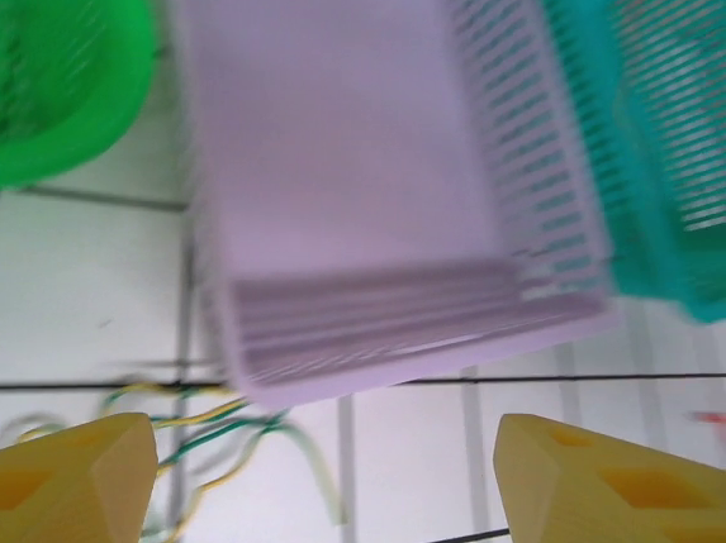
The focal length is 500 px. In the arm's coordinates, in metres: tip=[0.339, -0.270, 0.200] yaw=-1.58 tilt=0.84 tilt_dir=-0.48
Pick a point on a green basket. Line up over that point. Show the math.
Green basket: pixel (34, 39)
Spot straight below the gripper: (154, 408)
Error right in the image ≈ -0.081 m
Error up in the image ≈ 0.190 m
Image right, in the arm's axes = (cos(yaw), sin(yaw)) = (cos(-1.58), sin(-1.58)) = (-0.009, -1.000)
Image up, in the arm's axes = (-sin(yaw), cos(yaw)) = (1.000, -0.009)
Move = error right × image right + error up × image up = -0.081 × (-0.009, -1.000) + 0.190 × (1.000, -0.009) = (0.191, 0.079) m
New position = tip + move = (0.339, -0.270) + (0.191, 0.079) = (0.530, -0.191) m
Distance to move = √(0.191² + 0.079²) = 0.207 m
Lined up to begin with (within 0.02 m)? 0.207 ≥ 0.02, so no
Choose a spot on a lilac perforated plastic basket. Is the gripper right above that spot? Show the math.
Lilac perforated plastic basket: pixel (394, 206)
Spot straight below the gripper: (154, 408)
Error right in the image ≈ 0.151 m
Error up in the image ≈ 0.134 m
Image right, in the arm's axes = (cos(yaw), sin(yaw)) = (cos(-1.58), sin(-1.58)) = (-0.009, -1.000)
Image up, in the arm's axes = (-sin(yaw), cos(yaw)) = (1.000, -0.009)
Move = error right × image right + error up × image up = 0.151 × (-0.009, -1.000) + 0.134 × (1.000, -0.009) = (0.133, -0.152) m
New position = tip + move = (0.339, -0.270) + (0.133, -0.152) = (0.472, -0.422) m
Distance to move = √(0.133² + (-0.152)²) = 0.202 m
Lined up (within 0.02 m)? 0.202 ≥ 0.02, so no
